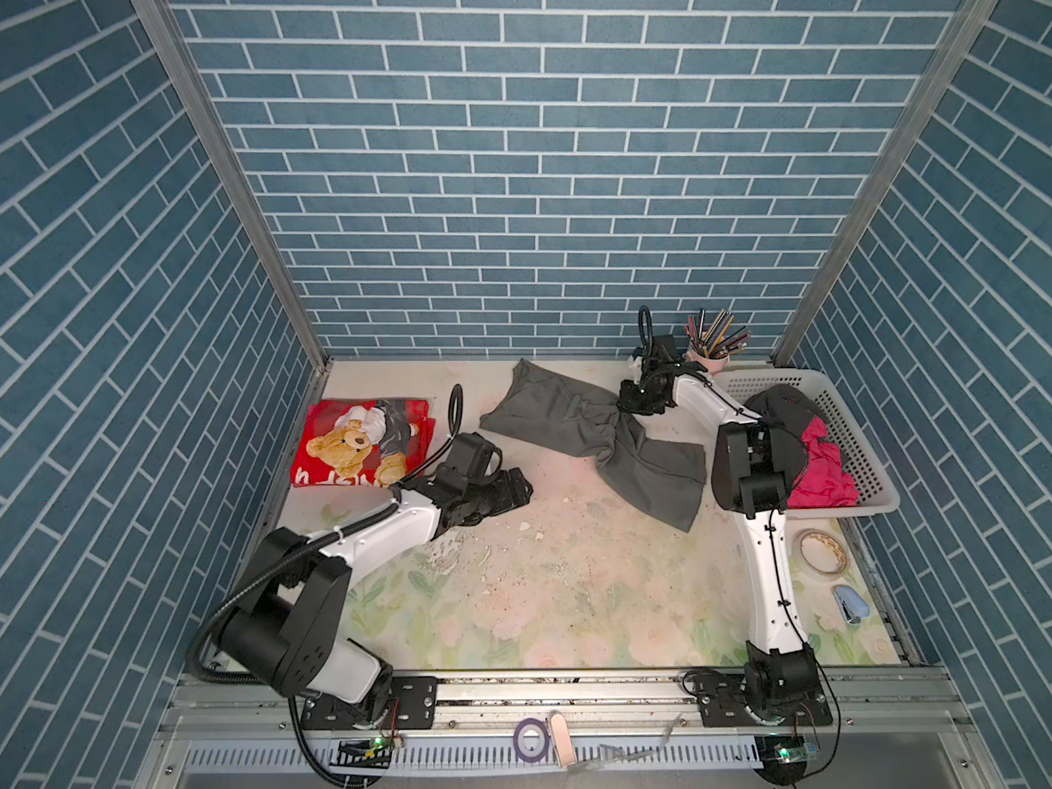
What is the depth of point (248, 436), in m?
0.969
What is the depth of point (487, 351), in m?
1.263
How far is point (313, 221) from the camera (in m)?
0.980
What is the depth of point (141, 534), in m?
0.697
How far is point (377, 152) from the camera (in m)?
0.875
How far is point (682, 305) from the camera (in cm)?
114.7
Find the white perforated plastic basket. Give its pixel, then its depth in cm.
(877, 494), 91.4 cm
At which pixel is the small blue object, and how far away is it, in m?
(853, 607), 0.825 m
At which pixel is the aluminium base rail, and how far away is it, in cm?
(621, 731), 73.4 cm
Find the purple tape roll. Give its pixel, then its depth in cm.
(530, 720), 74.1 cm
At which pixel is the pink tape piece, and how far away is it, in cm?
(561, 734), 70.1 cm
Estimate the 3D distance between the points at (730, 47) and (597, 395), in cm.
68.7
